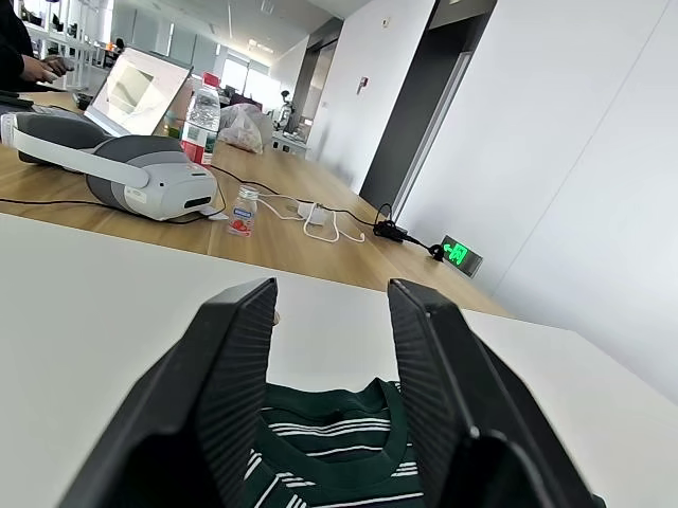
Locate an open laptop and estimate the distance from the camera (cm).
(x=139, y=89), 80 cm
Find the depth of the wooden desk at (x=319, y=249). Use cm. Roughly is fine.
61 cm
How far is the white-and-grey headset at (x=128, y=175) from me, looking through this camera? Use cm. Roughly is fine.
39 cm
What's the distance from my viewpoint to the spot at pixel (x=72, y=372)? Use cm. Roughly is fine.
21 cm
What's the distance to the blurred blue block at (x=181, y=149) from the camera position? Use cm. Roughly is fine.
I can't spot any blurred blue block.
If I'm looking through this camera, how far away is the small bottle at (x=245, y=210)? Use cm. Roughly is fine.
51 cm
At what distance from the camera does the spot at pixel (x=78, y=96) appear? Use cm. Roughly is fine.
99 cm
